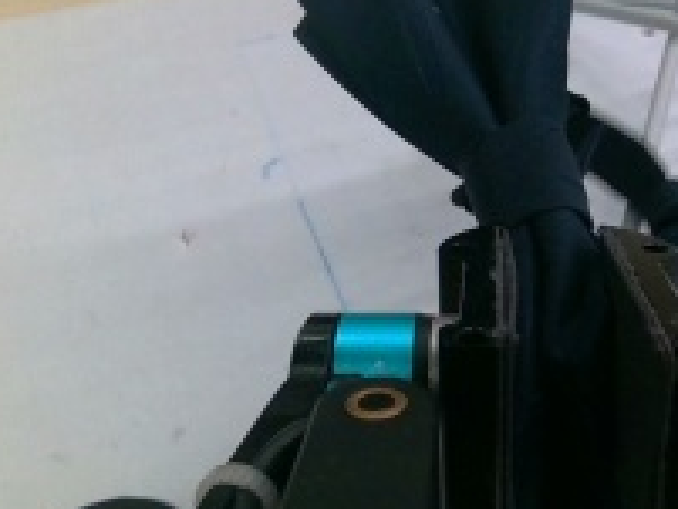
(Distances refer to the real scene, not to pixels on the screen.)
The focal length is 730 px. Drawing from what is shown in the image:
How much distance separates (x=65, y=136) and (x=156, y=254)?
64 mm

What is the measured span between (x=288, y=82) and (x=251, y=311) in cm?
9.6

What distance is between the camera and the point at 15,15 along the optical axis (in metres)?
0.329

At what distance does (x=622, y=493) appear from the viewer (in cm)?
7.8

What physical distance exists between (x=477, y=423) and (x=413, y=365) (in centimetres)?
1.1

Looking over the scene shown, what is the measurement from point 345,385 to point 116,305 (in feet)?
0.447

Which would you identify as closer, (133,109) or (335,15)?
(335,15)

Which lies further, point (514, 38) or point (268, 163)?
point (268, 163)

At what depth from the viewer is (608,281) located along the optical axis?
84 millimetres

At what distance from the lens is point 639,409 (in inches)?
2.97

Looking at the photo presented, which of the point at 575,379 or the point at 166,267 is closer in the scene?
the point at 575,379

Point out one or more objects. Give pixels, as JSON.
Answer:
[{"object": "dark bow tie", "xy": [477, 69]}]

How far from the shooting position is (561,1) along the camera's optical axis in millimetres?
101

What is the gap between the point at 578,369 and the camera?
0.082 meters

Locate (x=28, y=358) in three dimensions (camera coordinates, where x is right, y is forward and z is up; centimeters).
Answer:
(-7.2, 19.3, -2.5)

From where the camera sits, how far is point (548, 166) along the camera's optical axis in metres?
0.088

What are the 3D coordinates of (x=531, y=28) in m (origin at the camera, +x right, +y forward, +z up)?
(0.026, 0.097, 0.031)

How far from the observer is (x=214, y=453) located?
169 millimetres
